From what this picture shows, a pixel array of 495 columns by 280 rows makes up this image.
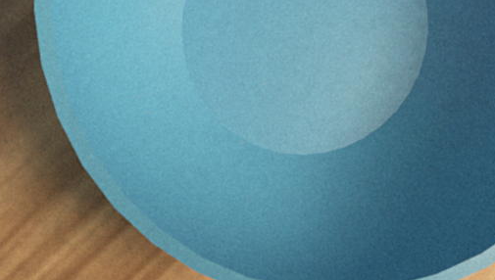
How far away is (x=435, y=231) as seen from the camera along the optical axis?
0.114 meters

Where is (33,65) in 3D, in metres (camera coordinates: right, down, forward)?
(-0.054, -0.019, 0.127)

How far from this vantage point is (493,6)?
0.126 meters

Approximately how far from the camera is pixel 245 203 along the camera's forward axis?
4.76 inches

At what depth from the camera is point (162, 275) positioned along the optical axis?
13.5cm

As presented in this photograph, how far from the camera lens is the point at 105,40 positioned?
0.360 ft

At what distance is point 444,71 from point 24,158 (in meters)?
0.107

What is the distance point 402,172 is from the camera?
0.128 meters

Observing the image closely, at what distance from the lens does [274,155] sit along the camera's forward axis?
0.430ft

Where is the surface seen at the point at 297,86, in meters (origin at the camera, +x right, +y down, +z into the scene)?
(0.012, -0.013, 0.131)

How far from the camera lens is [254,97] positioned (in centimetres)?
13.0
